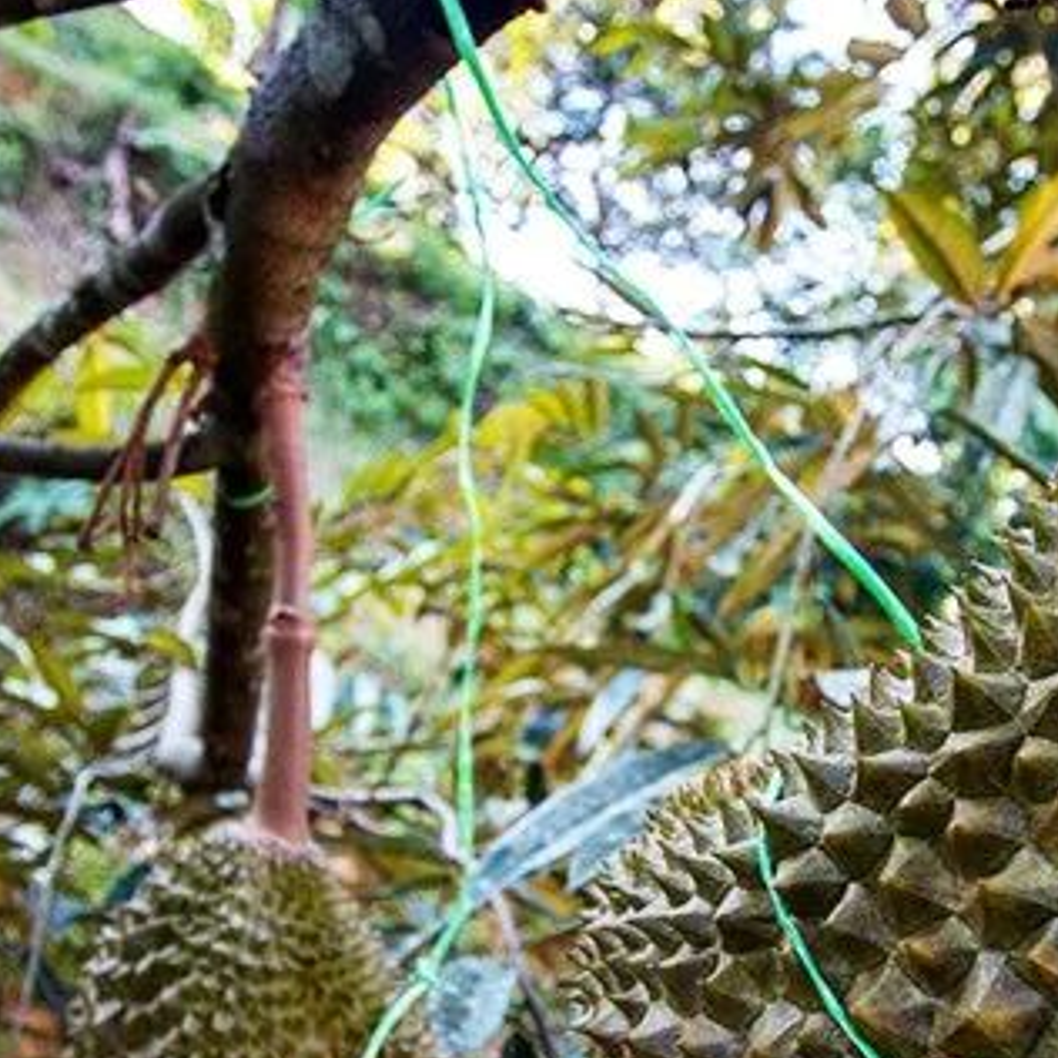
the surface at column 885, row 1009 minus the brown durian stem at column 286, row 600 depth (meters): -0.221
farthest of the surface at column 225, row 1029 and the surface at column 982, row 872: surface at column 225, row 1029
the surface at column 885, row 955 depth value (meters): 0.353
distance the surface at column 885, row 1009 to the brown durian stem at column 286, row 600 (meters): 0.311
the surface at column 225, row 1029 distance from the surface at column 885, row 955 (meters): 0.262
